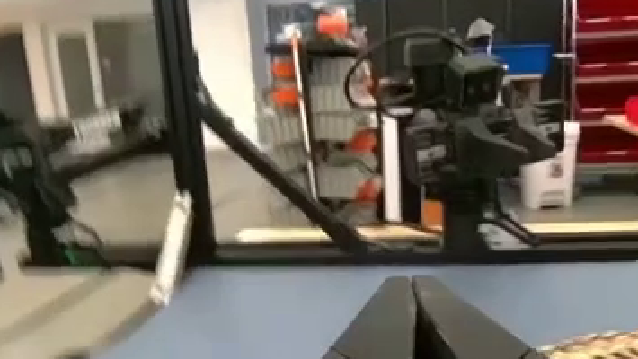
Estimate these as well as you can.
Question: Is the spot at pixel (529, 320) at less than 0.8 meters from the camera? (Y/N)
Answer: Y

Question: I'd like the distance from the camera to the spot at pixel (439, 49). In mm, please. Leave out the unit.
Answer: 637

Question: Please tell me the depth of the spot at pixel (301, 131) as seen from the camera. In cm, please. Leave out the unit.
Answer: 277.0

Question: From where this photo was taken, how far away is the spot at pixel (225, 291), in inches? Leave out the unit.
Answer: 27.9

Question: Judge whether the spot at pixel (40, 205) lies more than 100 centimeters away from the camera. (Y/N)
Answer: N

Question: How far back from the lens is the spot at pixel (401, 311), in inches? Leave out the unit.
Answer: 3.4

